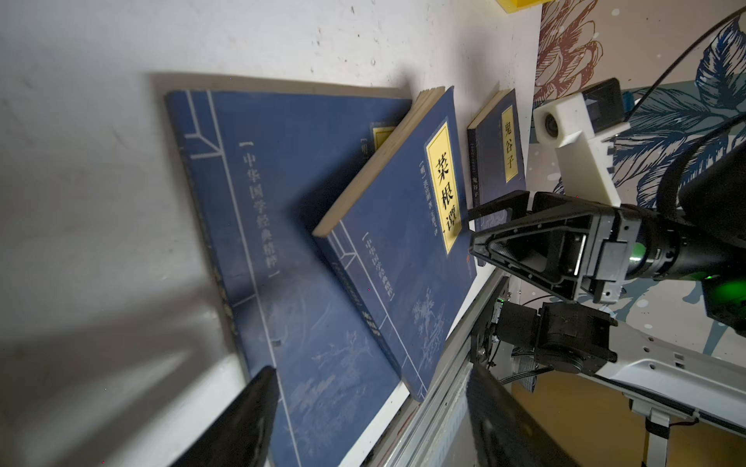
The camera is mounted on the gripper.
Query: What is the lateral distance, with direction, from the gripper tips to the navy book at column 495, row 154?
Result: Something like 6.3 inches right.
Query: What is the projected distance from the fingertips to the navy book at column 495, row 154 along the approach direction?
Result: Estimated 10.7 inches.
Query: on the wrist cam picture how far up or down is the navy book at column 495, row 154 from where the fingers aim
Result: Jog 0.6 inches up.
